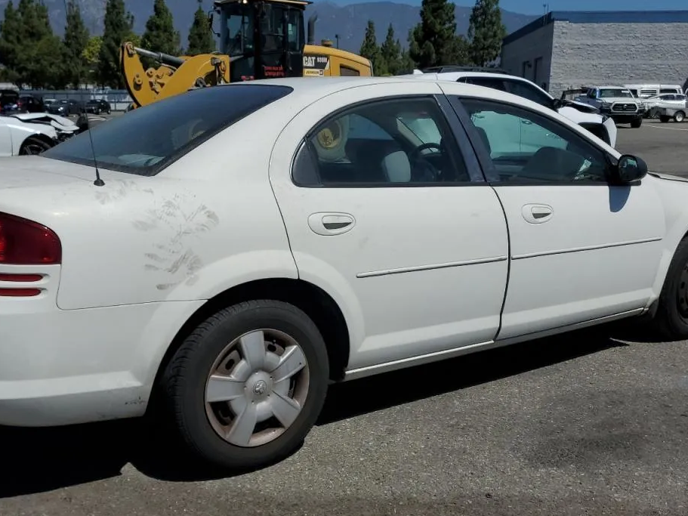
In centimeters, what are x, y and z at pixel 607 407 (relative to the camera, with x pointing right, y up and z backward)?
(130, -74, -405)

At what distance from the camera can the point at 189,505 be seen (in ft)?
9.86

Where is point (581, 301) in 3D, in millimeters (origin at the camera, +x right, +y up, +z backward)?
(1236, -225, -4270)

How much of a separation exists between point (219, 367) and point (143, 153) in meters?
1.00

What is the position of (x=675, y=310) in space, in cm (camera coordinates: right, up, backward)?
(196, -31, -490)

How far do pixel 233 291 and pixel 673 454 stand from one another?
2.03 m

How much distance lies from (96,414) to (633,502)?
2.05 metres

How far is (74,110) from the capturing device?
39.4m

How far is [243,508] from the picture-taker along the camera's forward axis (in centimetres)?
300

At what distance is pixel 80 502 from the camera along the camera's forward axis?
3.01 metres

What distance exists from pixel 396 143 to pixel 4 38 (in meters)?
71.4

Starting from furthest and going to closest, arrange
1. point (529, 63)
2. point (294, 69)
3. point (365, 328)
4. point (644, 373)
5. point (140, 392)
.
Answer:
point (529, 63) > point (294, 69) > point (644, 373) > point (365, 328) > point (140, 392)

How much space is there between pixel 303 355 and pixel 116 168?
3.59 feet

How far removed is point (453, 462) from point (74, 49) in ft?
230

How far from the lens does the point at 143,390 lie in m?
2.94

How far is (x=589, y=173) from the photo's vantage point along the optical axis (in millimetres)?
4376

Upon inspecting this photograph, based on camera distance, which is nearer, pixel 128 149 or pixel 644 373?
pixel 128 149

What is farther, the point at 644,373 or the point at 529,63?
the point at 529,63

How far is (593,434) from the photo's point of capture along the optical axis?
3.73m

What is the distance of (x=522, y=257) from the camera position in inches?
154

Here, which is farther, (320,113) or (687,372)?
(687,372)

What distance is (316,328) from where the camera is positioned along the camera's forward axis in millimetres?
3323

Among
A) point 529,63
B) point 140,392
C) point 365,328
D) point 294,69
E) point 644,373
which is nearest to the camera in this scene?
point 140,392
